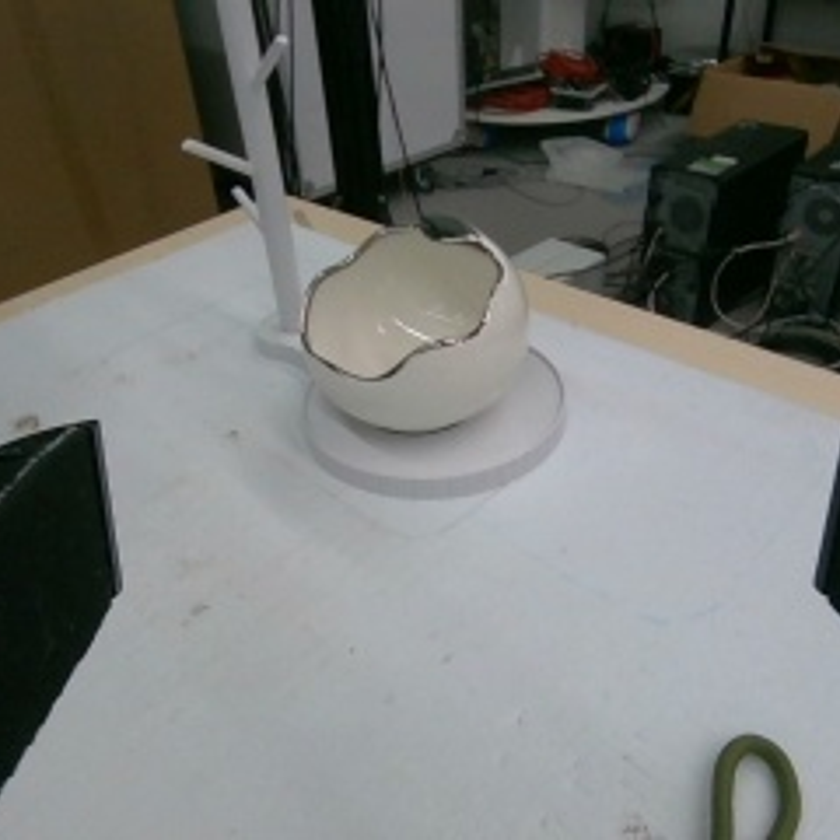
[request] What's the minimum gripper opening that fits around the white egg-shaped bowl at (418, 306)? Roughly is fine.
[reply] Edge to edge, the white egg-shaped bowl at (418, 306) spans 13 centimeters.
